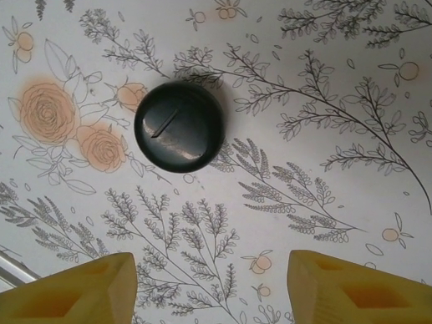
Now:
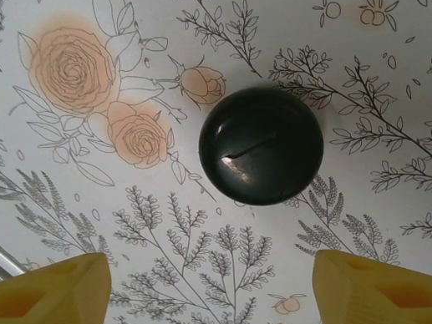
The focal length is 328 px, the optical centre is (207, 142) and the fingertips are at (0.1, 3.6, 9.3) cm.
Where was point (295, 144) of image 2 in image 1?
[196, 114]
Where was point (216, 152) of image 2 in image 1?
[143, 137]
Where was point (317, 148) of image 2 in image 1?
[216, 112]
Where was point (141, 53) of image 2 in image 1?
[87, 87]
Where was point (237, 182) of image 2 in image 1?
[167, 156]
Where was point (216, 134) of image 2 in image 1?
[143, 125]
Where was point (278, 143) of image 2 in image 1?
[182, 115]
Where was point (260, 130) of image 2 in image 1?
[167, 111]
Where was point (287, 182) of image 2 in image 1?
[203, 143]
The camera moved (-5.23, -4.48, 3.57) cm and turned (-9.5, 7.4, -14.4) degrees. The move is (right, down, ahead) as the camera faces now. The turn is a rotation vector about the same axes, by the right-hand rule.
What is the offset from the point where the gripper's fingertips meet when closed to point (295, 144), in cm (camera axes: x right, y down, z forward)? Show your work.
In image 1: (196, 114)
Lens distortion: small
Corrected for the turn = (196, 114) rotated by (9.5, -7.4, 14.4) degrees = (167, 50)
Disparity in x = 167 − 295 = -128 px
Pixels from centre = 167 − 207 = -40 px
Depth = (focal length × move right − pixels from centre × move ahead) / disparity = (328 × (-5.23) − (-40) × 3.57) / (-128) = (-1715.44 − (-142.8)) / (-128) = -1572.64 / (-128) = 12.3 cm
Right of the camera = (x − centre x) × depth / focal length = (295 − 207) × 12.3 / 328 = 3.3 cm
Down from the camera = (y − centre y) × depth / focal length = (144 − 142) × 12.3 / 328 = 0.1 cm
From the fingertips = (right, down, depth) − fingertips = (3.3, 0.1, 12.3) − (0.1, 3.6, 9.3) = (3.2, -3.5, 3.0) cm
Between the fingers? no
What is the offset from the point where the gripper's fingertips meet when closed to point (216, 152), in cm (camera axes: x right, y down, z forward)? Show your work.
In image 1: (143, 137)
Lens distortion: small
Corrected for the turn = (143, 137) rotated by (9.5, -7.4, 14.4) degrees = (107, 59)
Disparity in x = 107 − 216 = -109 px
Pixels from centre = 107 − 207 = -100 px
Depth = (focal length × move right − pixels from centre × move ahead) / disparity = (328 × (-5.23) − (-100) × 3.57) / (-109) = (-1715.44 − (-357)) / (-109) = -1358.44 / (-109) = 12.5 cm
Right of the camera = (x − centre x) × depth / focal length = (216 − 207) × 12.5 / 328 = 0.3 cm
Down from the camera = (y − centre y) × depth / focal length = (152 − 142) × 12.5 / 328 = 0.4 cm
From the fingertips = (right, down, depth) − fingertips = (0.3, 0.4, 12.5) − (0.1, 3.6, 9.3) = (0.2, -3.2, 3.2) cm
Between the fingers? no
